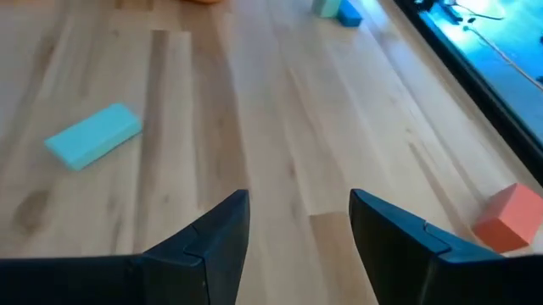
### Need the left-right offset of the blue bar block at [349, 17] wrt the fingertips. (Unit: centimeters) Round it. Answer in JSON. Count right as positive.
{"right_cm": 10}

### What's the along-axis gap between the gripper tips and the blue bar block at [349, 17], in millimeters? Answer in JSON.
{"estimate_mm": 358}

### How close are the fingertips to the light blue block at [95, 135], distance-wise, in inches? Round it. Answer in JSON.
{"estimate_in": 7}

